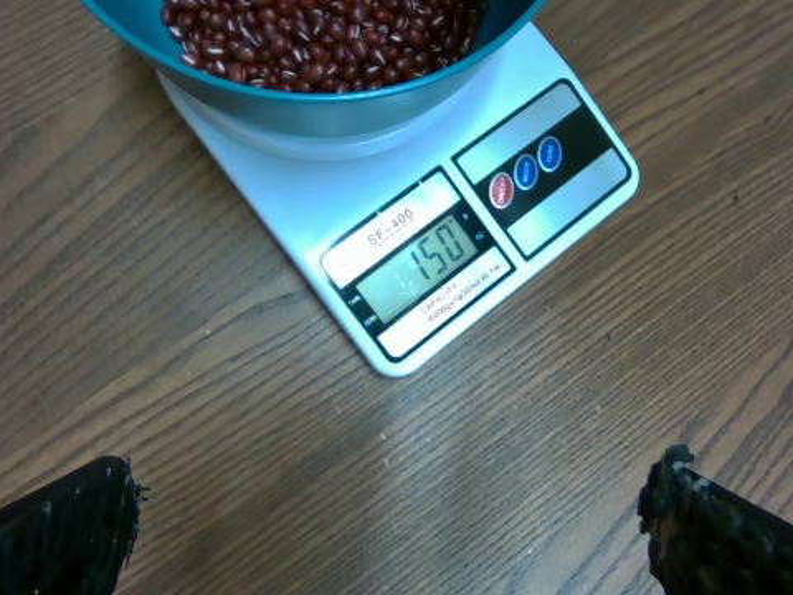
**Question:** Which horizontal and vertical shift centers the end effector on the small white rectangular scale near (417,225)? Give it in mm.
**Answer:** Right by 8 millimeters, up by 0 millimeters.

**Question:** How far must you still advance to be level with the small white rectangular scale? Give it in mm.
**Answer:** 147 millimeters.

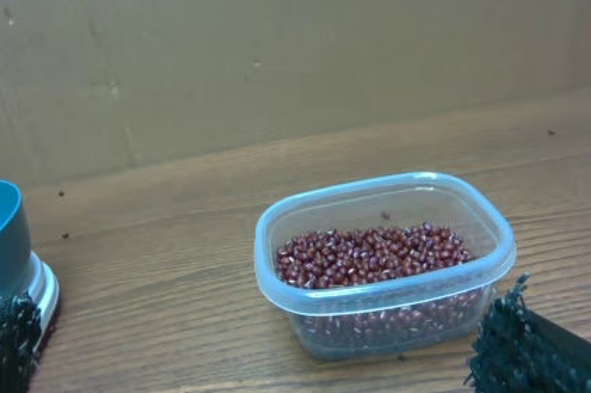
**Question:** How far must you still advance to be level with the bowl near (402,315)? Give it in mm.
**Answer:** 129 millimeters.

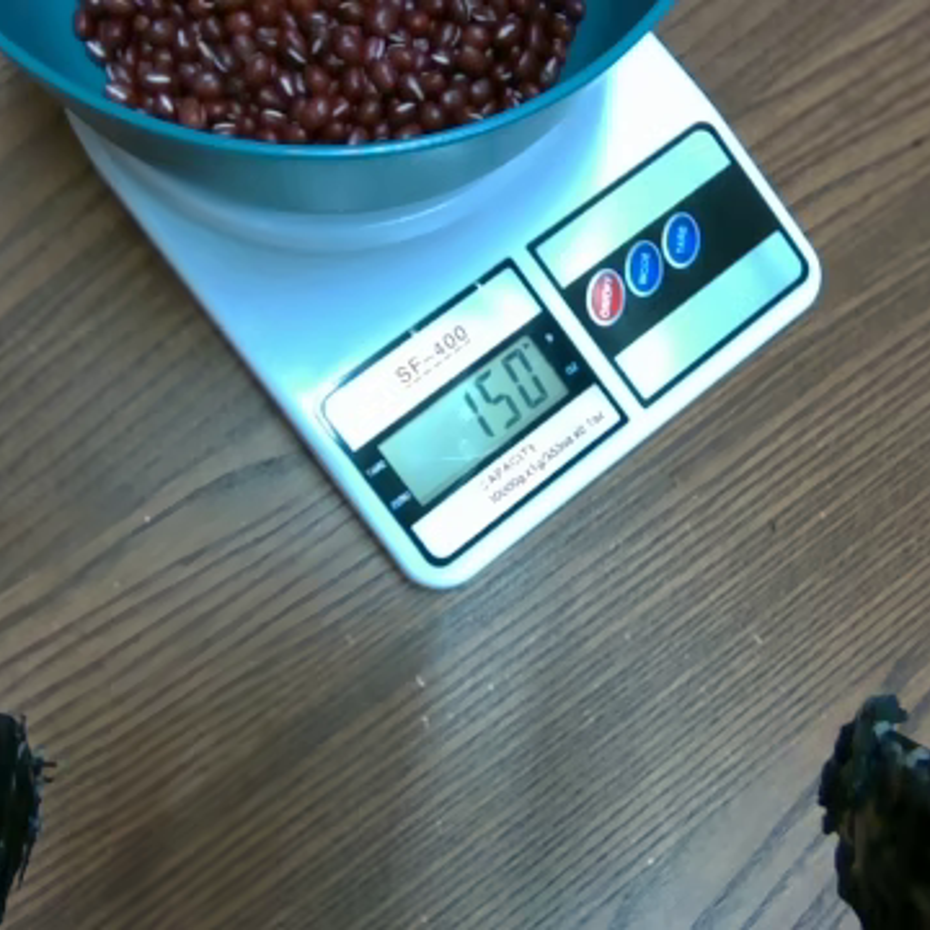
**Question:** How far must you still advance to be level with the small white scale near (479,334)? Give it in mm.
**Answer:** 149 millimeters.

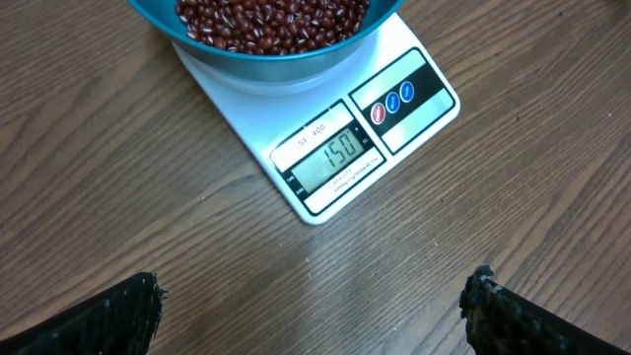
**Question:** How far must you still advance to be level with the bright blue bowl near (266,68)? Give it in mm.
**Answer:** 95 millimeters.

